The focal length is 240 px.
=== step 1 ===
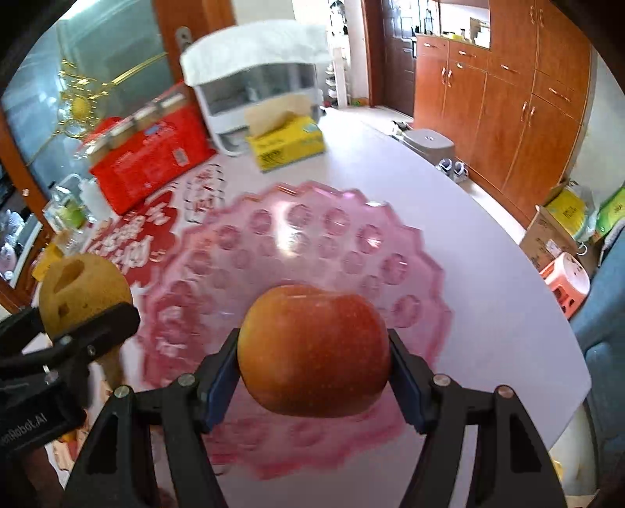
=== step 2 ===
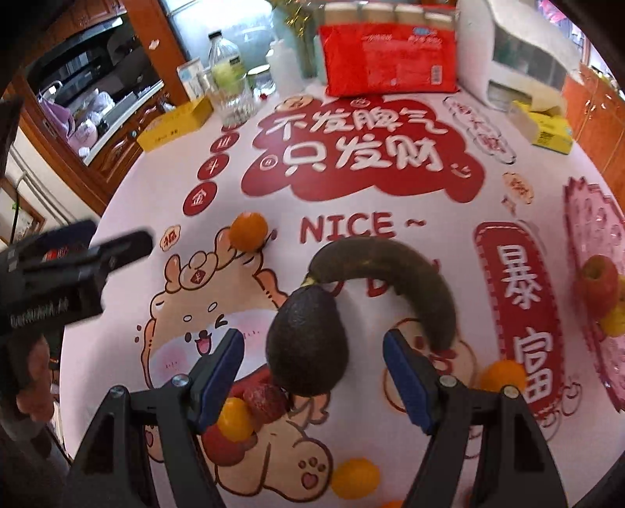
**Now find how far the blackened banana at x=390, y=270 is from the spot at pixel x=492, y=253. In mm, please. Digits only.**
121

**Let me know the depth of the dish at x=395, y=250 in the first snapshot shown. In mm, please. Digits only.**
212

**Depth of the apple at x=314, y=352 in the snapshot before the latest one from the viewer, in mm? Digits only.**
80

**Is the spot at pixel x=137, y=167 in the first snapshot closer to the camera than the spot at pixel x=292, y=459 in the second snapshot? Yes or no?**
No

